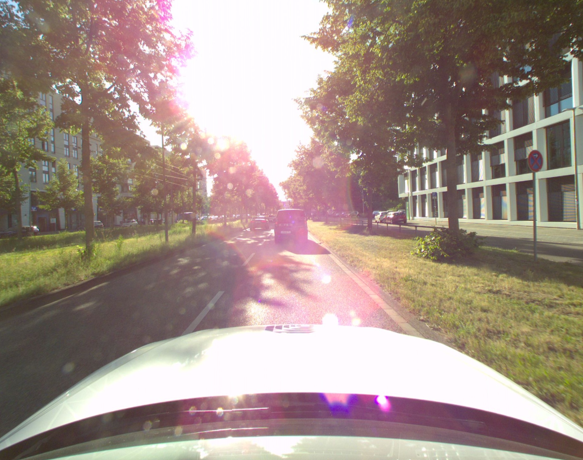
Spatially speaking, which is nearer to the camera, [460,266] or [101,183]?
[460,266]

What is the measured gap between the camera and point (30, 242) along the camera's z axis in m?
17.8

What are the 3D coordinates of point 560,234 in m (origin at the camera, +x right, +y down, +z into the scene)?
(14.24, 0.20, 16.22)

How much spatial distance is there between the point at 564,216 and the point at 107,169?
37065 millimetres

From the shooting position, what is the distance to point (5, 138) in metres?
16.3

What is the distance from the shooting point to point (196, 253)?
467 inches

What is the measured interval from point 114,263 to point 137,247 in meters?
4.03

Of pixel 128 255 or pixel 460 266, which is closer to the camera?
pixel 460 266

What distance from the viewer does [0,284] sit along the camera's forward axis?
18.8 feet

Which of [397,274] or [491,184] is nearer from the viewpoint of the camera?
[397,274]

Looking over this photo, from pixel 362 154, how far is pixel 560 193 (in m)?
13.1

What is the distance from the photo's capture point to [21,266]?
7.70 m

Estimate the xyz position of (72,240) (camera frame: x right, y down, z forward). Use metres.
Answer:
(-15.08, 0.68, 20.32)

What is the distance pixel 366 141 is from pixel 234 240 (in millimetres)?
9173

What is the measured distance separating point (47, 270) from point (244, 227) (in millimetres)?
24766

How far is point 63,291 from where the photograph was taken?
5845 millimetres

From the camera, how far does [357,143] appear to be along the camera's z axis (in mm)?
16195

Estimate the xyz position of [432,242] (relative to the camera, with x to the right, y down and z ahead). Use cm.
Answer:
(429, 37, 927)

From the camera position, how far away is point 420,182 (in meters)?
39.0

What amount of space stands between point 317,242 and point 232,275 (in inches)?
335

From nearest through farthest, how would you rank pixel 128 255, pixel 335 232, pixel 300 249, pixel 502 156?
pixel 128 255 → pixel 300 249 → pixel 335 232 → pixel 502 156

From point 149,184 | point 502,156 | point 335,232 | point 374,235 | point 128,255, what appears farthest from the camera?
point 149,184

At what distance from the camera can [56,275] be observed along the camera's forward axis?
6.58 meters
